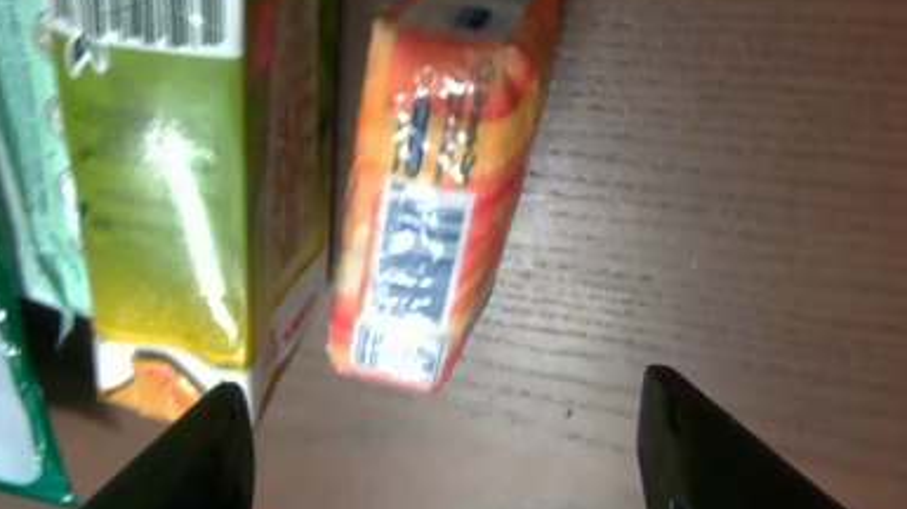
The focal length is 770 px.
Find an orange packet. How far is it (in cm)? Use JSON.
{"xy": [465, 38], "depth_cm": 12.0}
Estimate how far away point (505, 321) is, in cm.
20.3
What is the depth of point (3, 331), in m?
0.200
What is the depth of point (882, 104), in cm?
15.8
